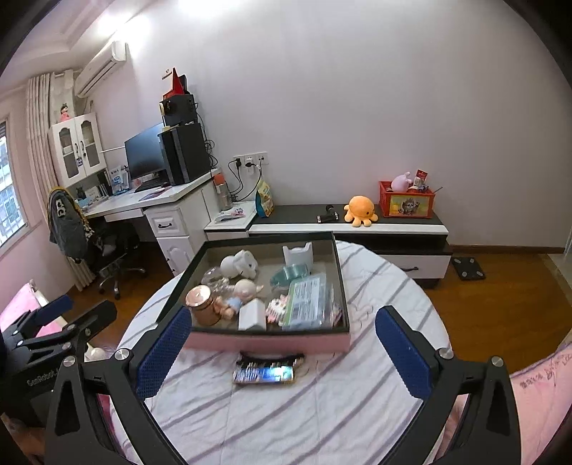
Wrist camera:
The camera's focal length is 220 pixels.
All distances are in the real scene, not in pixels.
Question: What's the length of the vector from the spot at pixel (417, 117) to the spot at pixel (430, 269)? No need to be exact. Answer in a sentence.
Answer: The direct distance between the spot at pixel (417, 117) and the spot at pixel (430, 269) works out to 95 cm.

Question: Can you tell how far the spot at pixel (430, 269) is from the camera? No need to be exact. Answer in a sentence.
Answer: In camera coordinates, the spot at pixel (430, 269) has a depth of 111 cm.

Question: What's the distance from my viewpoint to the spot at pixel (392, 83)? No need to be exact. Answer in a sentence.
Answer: Measured from the camera, the spot at pixel (392, 83) is 94 cm away.

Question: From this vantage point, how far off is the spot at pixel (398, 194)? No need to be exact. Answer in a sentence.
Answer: The z-distance from the camera to the spot at pixel (398, 194) is 111 cm.

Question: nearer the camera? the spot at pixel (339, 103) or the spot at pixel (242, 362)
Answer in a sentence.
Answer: Depth-wise, of the spot at pixel (339, 103) and the spot at pixel (242, 362), the nearer is the spot at pixel (242, 362).

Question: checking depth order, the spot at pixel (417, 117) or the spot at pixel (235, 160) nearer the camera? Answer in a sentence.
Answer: Checking the spot at pixel (417, 117) against the spot at pixel (235, 160), the one with less depth is the spot at pixel (417, 117).

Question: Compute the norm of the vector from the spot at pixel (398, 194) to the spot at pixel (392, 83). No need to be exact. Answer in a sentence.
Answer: The direct distance between the spot at pixel (398, 194) and the spot at pixel (392, 83) works out to 71 cm.

